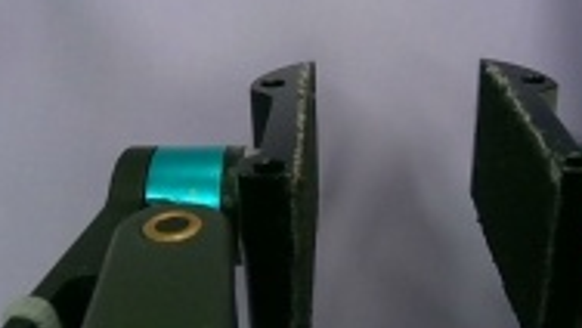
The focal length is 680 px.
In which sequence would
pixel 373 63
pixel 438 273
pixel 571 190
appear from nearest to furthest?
pixel 571 190 < pixel 438 273 < pixel 373 63

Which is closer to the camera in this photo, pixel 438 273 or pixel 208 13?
pixel 438 273

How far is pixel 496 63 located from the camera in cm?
10.9

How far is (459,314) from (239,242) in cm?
5.4

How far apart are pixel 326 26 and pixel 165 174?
0.246ft

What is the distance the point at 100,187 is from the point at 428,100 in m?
0.07

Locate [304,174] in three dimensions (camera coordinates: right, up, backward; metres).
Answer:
(0.002, -0.001, -0.089)

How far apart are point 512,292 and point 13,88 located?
121 mm

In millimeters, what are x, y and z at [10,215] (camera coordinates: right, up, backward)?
(-59, -11, -147)

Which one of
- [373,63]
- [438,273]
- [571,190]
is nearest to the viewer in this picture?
[571,190]

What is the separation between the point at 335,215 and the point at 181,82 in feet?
0.16

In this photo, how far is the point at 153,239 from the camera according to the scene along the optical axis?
74 millimetres

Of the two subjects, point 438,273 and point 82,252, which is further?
point 438,273

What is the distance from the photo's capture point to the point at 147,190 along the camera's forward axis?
87 mm

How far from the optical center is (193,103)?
0.490 feet

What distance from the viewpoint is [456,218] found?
0.13 metres

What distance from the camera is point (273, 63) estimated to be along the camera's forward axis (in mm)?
150

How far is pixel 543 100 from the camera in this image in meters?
0.10

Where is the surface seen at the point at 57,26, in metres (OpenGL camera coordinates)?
(-0.055, 0.033, -0.165)

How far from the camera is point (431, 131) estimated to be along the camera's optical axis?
13.6cm

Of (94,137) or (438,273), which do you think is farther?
(94,137)

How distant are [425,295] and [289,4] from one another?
7.3cm

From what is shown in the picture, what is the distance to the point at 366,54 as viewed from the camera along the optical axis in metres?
0.15
